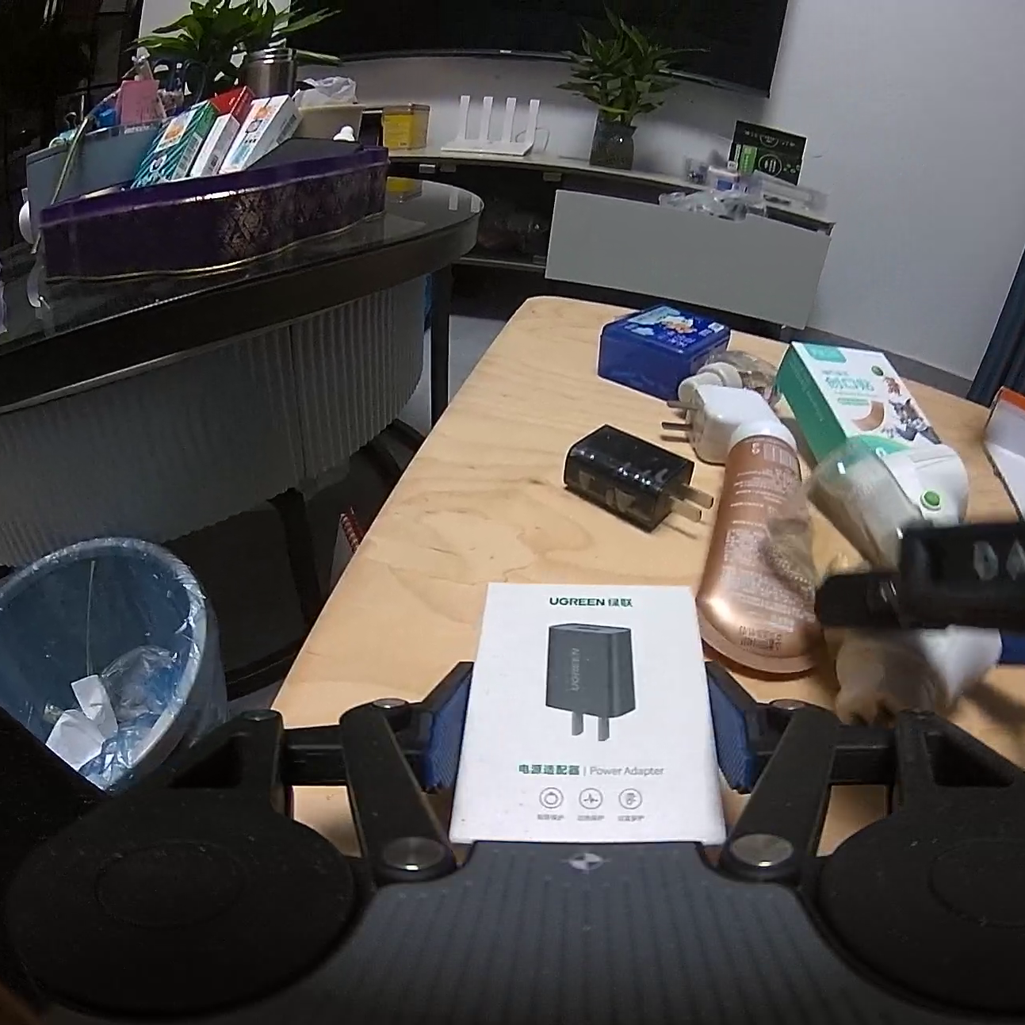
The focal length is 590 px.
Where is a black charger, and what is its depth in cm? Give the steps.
Pixel: (629, 476)
Edges: (567, 451), (695, 507)
Size in pixels = √((695 - 567)² + (507 - 451)²) = 140 px
Physical size ≈ 5.5 cm
Depth = focal length · physical size / size in pixels = 590 · 5.5 / 140 = 23.2 cm
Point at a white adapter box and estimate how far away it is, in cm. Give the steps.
Pixel: (589, 714)
Edges: (466, 713), (710, 714)
Size in pixels = √((710 - 466)² + (714 - 713)²) = 244 px
Physical size ≈ 5.3 cm
Depth = focal length · physical size / size in pixels = 590 · 5.3 / 244 = 12.8 cm
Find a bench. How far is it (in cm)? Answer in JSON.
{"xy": [466, 524], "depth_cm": 21.3}
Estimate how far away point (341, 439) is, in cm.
46.7
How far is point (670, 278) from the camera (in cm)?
118.6
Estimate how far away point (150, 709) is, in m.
0.32
